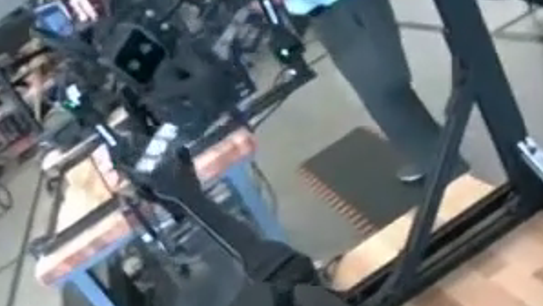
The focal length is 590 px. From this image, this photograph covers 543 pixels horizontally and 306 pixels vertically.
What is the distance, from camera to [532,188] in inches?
32.18

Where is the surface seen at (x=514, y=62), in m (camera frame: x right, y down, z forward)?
(1.342, -0.491, 3.410)

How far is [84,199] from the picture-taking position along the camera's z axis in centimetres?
207.0

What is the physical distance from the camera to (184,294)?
99.66 inches

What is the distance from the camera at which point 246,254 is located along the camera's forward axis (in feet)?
2.48

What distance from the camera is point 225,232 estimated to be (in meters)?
0.78

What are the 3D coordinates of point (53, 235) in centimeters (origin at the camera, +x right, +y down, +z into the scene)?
(-72.2, 27.4, 189.7)

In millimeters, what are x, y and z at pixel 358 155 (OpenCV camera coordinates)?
(462, 21, 3245)

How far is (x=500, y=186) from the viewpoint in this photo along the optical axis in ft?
2.90

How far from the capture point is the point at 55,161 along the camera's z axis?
2334mm

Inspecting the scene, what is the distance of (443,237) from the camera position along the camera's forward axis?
2.797 feet

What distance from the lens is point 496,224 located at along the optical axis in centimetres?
83.2
